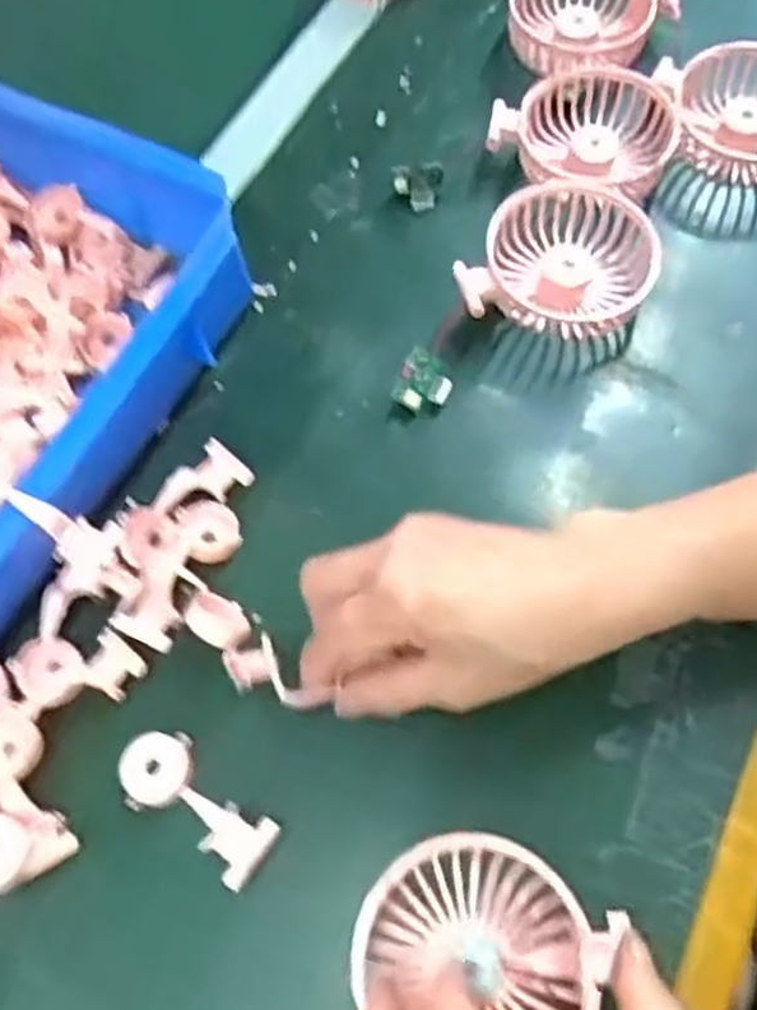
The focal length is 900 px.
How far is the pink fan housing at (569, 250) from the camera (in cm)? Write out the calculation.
Edge pixels: (453, 265), (661, 265)
Physical size ≈ 11.4 cm
Size in the image = 661 − 453 = 208 px
Distance from the camera = focal length × physical size ÷ size in the image = 900 × 11.4 ÷ 208 = 49.3 cm
